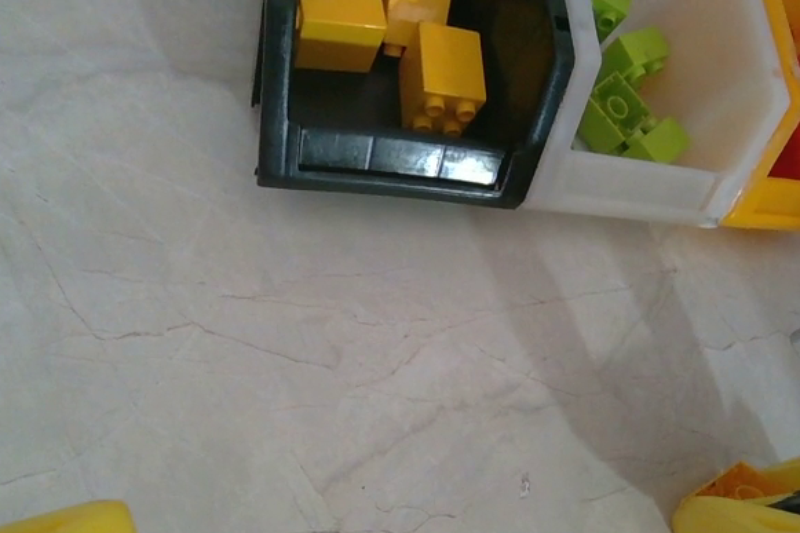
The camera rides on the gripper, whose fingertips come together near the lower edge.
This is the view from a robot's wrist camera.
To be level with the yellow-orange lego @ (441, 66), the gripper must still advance 20.7 centimetres.
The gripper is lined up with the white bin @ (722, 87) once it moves 16.6 centimetres right and 6.1 centimetres up.
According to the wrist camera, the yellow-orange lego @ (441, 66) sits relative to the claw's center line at 7.0 centimetres up.
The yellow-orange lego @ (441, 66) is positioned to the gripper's right.
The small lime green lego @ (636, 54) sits 30.0 centimetres from the gripper's fingertips.
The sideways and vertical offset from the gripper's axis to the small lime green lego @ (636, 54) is 12.9 centimetres right and 7.6 centimetres up.
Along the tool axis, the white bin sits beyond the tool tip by 23.5 centimetres.
